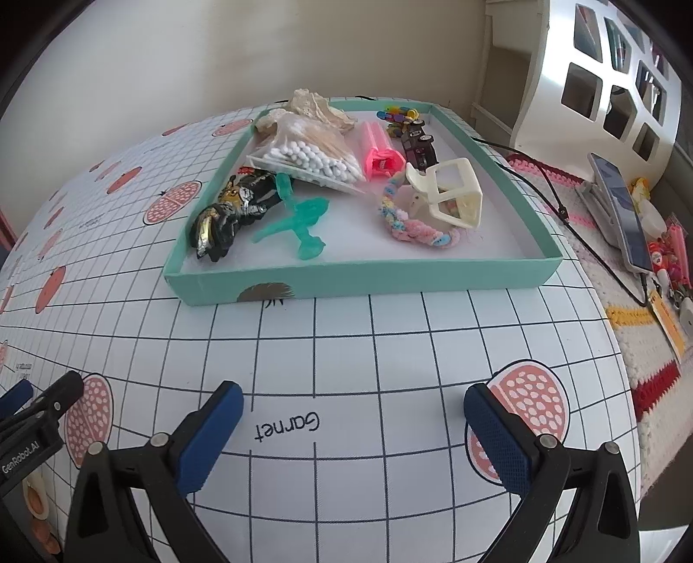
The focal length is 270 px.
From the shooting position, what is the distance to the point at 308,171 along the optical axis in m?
0.160

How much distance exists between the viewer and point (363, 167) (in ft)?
0.697

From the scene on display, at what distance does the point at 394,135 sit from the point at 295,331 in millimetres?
250

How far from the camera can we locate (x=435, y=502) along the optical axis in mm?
87

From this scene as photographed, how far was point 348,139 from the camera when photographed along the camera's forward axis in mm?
253

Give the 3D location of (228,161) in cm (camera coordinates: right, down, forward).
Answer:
(-10.8, -12.6, 19.1)

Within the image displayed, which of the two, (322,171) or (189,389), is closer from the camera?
(189,389)

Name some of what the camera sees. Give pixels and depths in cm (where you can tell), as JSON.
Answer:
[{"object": "dark toy car", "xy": [418, 145], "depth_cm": 19.1}, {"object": "white cut-out shelf", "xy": [607, 78]}, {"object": "pastel scrunchie", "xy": [412, 225], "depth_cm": 15.5}, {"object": "crocheted mat", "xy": [641, 347]}, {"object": "teal tray", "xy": [347, 284], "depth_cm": 13.3}, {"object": "black-and-gold toy", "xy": [230, 215], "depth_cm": 13.9}]

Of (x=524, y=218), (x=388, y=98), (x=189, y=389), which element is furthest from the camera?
(x=388, y=98)

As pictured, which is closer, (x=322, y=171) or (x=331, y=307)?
(x=331, y=307)

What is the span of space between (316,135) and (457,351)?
175 mm

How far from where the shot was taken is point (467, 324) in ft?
0.442

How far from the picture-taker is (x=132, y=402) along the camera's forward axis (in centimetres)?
10.6

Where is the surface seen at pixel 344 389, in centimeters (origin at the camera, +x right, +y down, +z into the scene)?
(-0.3, 3.8, 11.6)

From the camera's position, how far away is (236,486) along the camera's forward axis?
90 millimetres

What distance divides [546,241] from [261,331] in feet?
0.597

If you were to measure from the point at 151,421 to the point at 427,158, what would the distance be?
271 millimetres

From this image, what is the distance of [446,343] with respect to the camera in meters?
0.129
